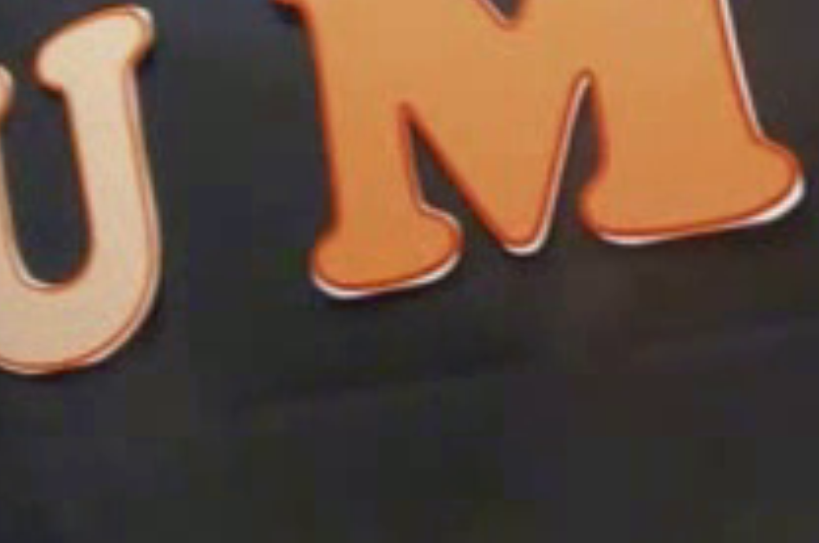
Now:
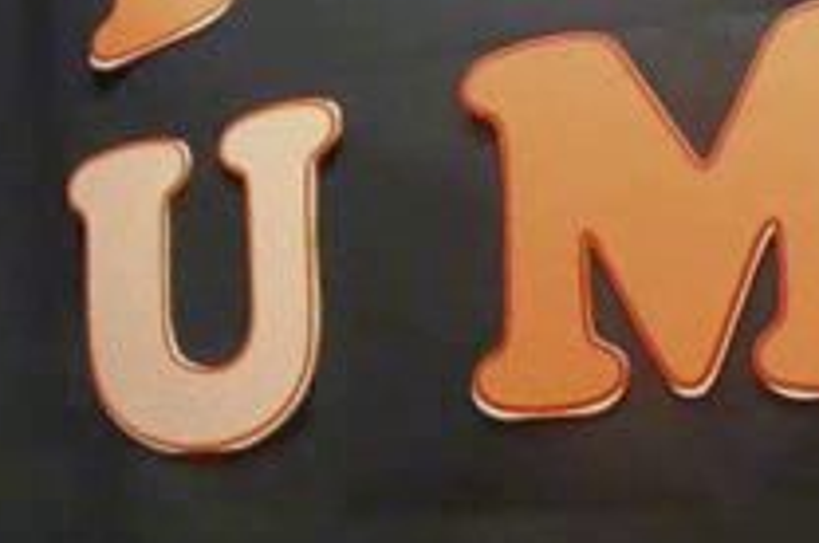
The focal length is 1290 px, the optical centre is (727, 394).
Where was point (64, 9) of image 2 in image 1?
out of view
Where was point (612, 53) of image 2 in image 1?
out of view
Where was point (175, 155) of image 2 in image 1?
out of view
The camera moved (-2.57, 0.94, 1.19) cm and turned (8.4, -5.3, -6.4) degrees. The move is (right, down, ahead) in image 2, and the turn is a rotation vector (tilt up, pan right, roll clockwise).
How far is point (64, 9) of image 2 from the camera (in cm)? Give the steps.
In image 1: out of view, so can't triangulate
Estimated depth ~ 103.4 cm
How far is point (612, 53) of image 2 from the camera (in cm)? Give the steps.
In image 1: out of view, so can't triangulate
Estimated depth ~ 88.4 cm
